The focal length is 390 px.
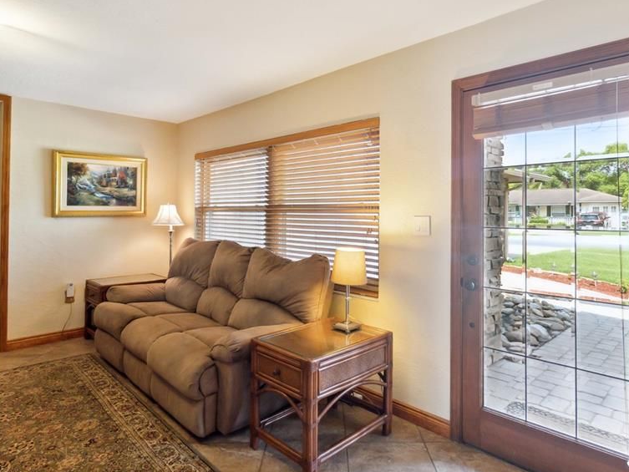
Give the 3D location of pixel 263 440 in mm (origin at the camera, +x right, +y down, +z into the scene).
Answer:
(-289, 1173, 2269)

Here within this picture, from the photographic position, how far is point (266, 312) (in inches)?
113

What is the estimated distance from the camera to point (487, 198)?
7.23 feet

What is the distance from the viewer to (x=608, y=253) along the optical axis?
181cm

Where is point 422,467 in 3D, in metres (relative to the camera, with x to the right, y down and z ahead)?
(0.58, 1.25, 2.10)

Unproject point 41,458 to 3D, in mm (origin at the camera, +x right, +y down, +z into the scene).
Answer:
(-1489, 1212, 2203)

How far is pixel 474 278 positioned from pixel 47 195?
13.7 feet

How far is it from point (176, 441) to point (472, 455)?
172cm

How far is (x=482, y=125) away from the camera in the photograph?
2.17 metres

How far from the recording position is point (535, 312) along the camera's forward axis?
81.8 inches

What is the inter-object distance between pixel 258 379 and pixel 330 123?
6.36 feet

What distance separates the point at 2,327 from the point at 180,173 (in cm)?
239

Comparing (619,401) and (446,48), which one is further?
(446,48)

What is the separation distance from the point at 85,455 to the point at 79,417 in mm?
495

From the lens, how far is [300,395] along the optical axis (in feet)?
6.52

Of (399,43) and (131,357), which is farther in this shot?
(131,357)

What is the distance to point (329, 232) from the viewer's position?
3146 millimetres

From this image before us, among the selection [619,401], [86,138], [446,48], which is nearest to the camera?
[619,401]

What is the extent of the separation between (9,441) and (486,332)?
2854 millimetres

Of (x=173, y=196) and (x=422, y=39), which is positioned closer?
(x=422, y=39)

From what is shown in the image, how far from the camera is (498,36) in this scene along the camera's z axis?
6.99ft

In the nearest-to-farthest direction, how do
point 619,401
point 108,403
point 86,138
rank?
1. point 619,401
2. point 108,403
3. point 86,138

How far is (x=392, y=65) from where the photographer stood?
2618 millimetres
